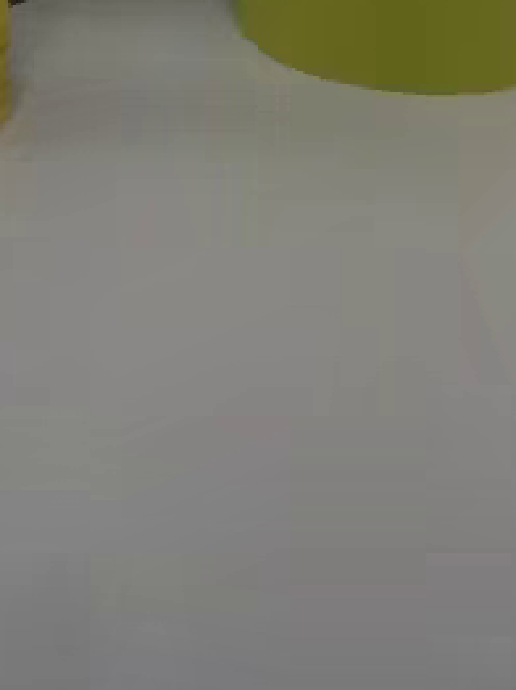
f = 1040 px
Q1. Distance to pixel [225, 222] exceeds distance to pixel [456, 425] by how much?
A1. 69 millimeters

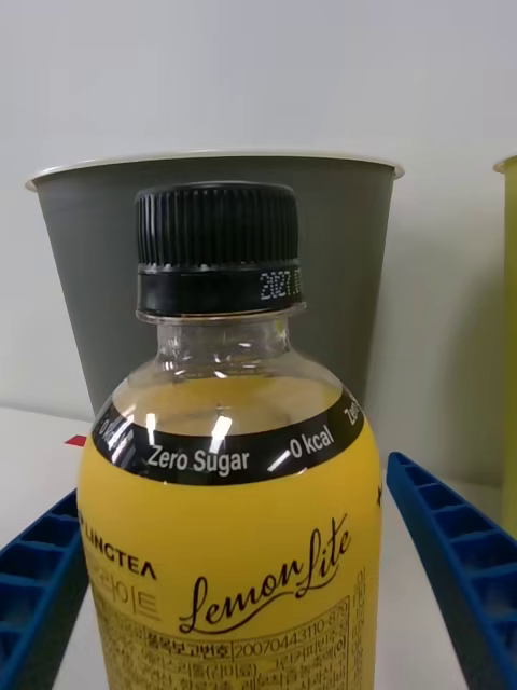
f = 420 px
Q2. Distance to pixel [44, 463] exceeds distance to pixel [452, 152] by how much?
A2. 106 millimeters

